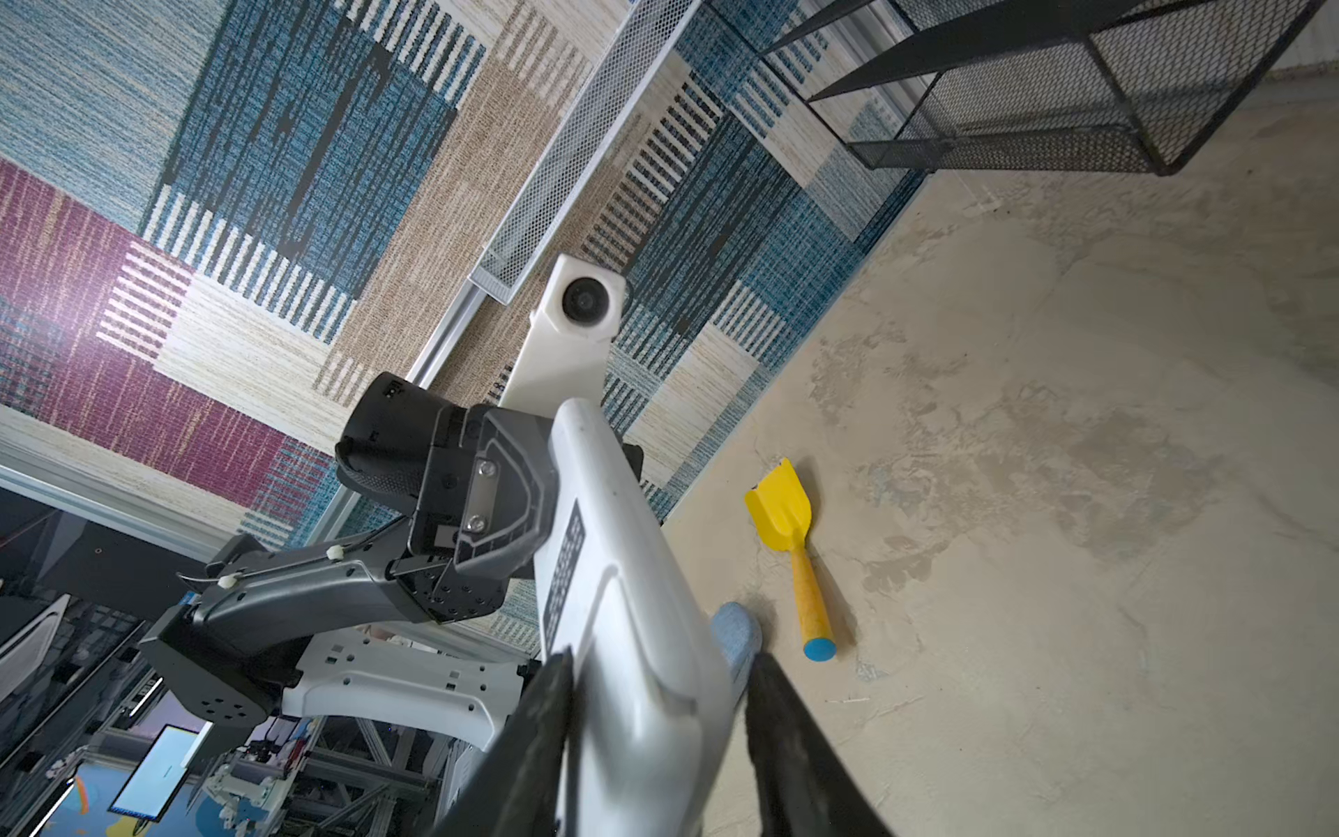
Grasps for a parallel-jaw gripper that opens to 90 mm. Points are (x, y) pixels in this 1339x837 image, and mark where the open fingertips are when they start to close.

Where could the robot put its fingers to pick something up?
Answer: [[779, 565], [821, 545]]

